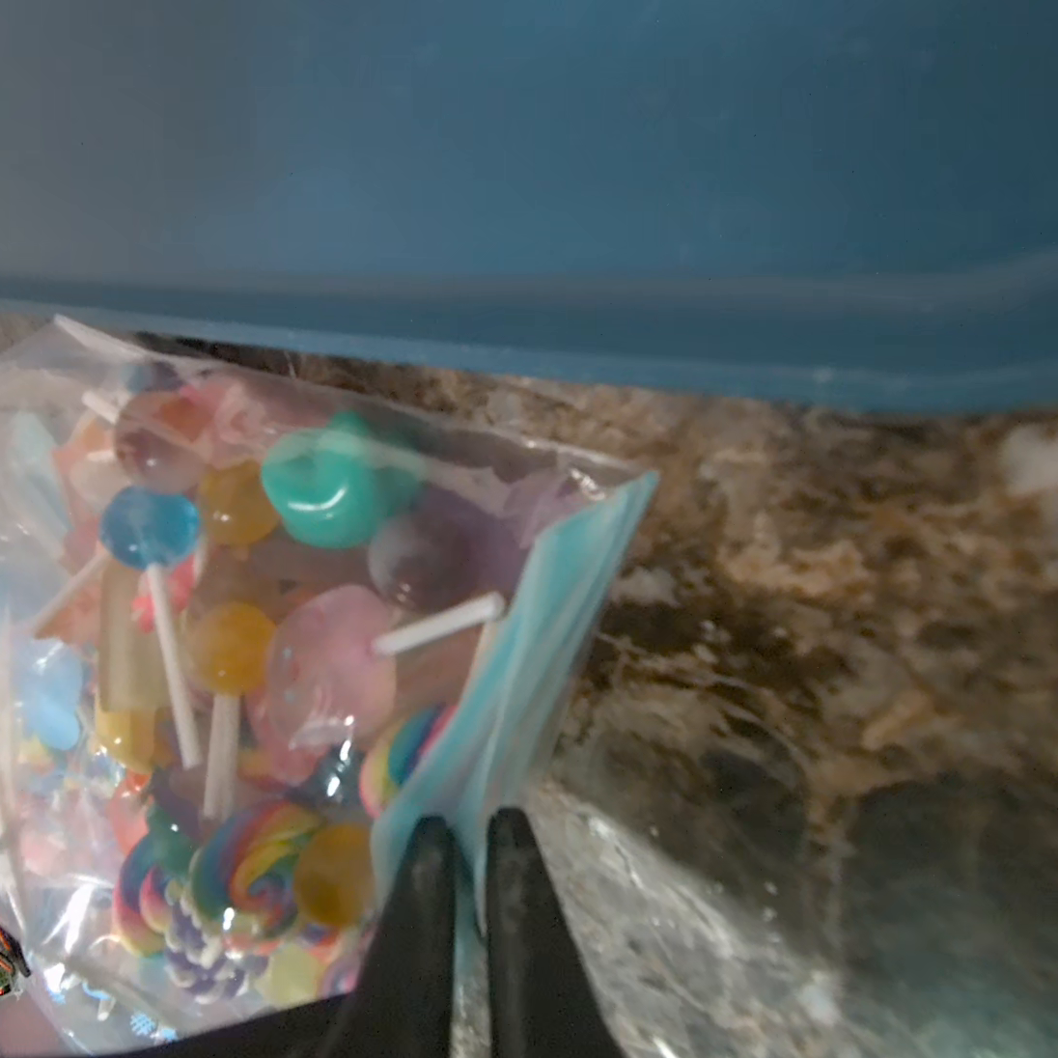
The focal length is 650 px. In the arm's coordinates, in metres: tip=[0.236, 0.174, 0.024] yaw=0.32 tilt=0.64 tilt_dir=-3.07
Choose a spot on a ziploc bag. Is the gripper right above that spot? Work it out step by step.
Ziploc bag: at (283, 584)
Where the gripper would land: (530, 777)
Gap right in the image ≈ -0.034 m
Gap up in the image ≈ 0.031 m
Image right, in the arm's axes = (cos(yaw), sin(yaw)) = (cos(0.32), sin(0.32)) = (0.949, 0.315)
Image up, in the arm's axes = (-sin(yaw), cos(yaw)) = (-0.315, 0.949)
Move = gap right × image right + gap up × image up = -0.034 × (0.949, 0.315) + 0.031 × (-0.315, 0.949) = (-0.042, 0.019) m
Goal = tip + move = (0.236, 0.174) + (-0.042, 0.019) = (0.194, 0.193) m
Length of the move = √((-0.042)² + 0.019²) = 0.046 m
Lined up (within 0.02 m)? 0.046 ≥ 0.02, so no
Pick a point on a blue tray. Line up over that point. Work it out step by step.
Blue tray: at (888, 153)
Where the gripper would land: (530, 777)
Gap right in the image ≈ 0.036 m
Gap up in the image ≈ 0.085 m
Image right, in the arm's axes = (cos(yaw), sin(yaw)) = (cos(0.32), sin(0.32)) = (0.949, 0.315)
Image up, in the arm's axes = (-sin(yaw), cos(yaw)) = (-0.315, 0.949)
Move = gap right × image right + gap up × image up = 0.036 × (0.949, 0.315) + 0.085 × (-0.315, 0.949) = (0.007, 0.092) m
Goal = tip + move = (0.236, 0.174) + (0.007, 0.092) = (0.243, 0.266) m
Length of the move = √(0.007² + 0.092²) = 0.092 m
Lined up already (within 0.02 m)? 0.092 ≥ 0.02, so no
